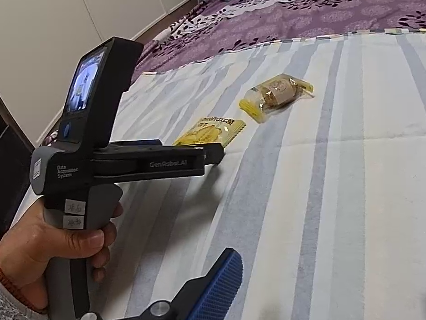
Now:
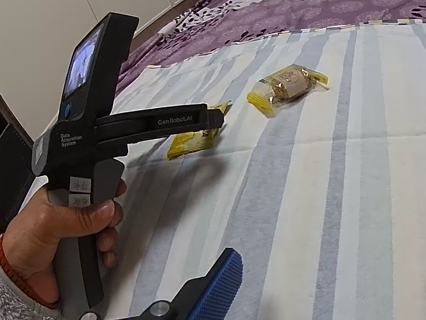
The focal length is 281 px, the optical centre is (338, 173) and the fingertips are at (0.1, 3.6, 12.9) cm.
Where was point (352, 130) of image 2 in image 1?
[333, 134]
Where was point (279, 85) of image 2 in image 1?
[269, 93]
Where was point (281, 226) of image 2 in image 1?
[268, 219]
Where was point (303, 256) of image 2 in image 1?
[286, 243]
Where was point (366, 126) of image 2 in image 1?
[346, 130]
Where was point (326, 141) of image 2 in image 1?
[310, 143]
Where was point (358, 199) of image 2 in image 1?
[336, 194]
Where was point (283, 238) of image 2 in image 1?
[269, 229]
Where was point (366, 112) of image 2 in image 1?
[346, 117]
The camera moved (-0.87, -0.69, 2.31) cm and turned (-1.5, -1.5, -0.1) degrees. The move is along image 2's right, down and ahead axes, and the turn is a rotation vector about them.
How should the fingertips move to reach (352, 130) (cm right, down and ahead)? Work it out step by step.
In image 1: (333, 134)
Lens distortion: small
With the camera's turn undone = (333, 134) rotated by (1.5, 1.5, 0.1) degrees = (340, 126)
Disparity in x = 340 - 352 = -12 px
Pixels from centre = 340 - 338 = 2 px
Depth = (focal length * move right - pixels from centre * move ahead) / disparity = (281 * (-0.87) - 2 * 2.31) / (-12) = (-244.47 - 4.62) / (-12) = -249.09 / (-12) = 20.8 cm
Right of the camera = (x - centre x) * depth / focal length = (352 - 338) * 20.8 / 281 = 1.0 cm
Down from the camera = (y - centre y) * depth / focal length = (130 - 173) * 20.8 / 281 = -3.2 cm
Offset = (right, down, depth) - fingertips = (1.0, -3.2, 20.8) - (0.1, 3.6, 12.9) = (0.9, -6.8, 7.9) cm
Would the fingertips close on that exact spot? no
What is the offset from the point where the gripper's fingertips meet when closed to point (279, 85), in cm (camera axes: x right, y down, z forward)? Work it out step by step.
In image 1: (269, 93)
Lens distortion: small
With the camera's turn undone = (269, 93) rotated by (1.5, 1.5, 0.1) degrees = (276, 85)
Disparity in x = 276 - 279 = -3 px, too small to triangulate
Estimated depth: about 25.0 cm
Right of the camera: about -5.4 cm
Down from the camera: about -8.2 cm
Offset = (right, down, depth) - fingertips = (-5.4, -8.2, 25.0) - (0.1, 3.6, 12.9) = (-5.5, -11.8, 12.1) cm
Would the fingertips close on that exact spot? no
